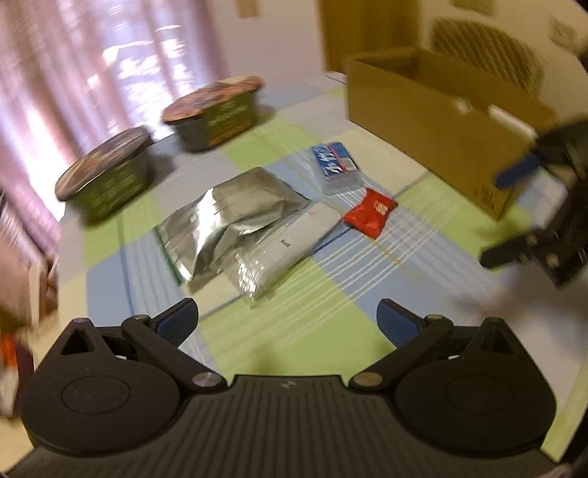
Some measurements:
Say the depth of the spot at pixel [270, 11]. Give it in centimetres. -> around 67.2 centimetres
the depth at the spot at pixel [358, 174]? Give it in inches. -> around 13.7 inches
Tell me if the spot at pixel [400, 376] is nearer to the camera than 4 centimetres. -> no
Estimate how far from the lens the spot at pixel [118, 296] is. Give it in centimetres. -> around 29.4 centimetres
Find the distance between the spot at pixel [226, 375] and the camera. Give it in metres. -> around 0.230 metres
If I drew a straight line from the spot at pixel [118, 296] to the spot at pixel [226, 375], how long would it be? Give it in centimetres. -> around 18.1 centimetres
